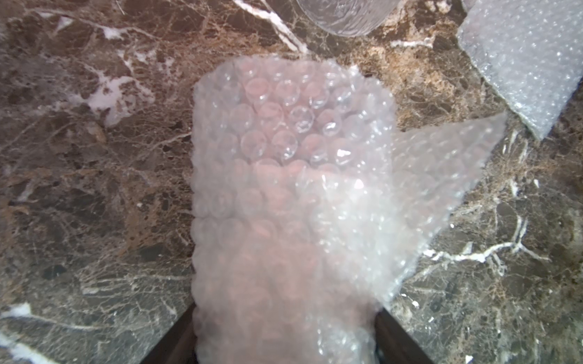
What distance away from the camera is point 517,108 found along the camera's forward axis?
0.220 metres

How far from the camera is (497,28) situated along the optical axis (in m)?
0.209

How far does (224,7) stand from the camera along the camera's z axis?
15.0 cm

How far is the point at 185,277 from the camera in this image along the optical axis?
139 mm

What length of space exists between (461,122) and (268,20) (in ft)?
0.579

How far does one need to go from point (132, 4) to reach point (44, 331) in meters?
0.176

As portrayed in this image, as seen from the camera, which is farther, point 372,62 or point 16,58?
point 372,62

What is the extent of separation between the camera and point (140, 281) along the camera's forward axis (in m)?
0.132

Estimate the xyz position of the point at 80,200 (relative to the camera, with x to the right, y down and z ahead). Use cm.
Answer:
(-11.5, 0.9, 12.5)

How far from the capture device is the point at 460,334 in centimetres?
19.9

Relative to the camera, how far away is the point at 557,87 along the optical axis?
0.739 feet

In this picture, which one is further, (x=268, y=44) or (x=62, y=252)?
(x=268, y=44)

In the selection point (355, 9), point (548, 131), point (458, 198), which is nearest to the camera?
point (355, 9)

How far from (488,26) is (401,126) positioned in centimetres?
12.1

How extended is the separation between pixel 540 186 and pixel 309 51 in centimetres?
25.2

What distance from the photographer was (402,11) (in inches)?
7.52

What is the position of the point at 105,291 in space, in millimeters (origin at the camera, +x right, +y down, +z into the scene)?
(-103, 57, 127)
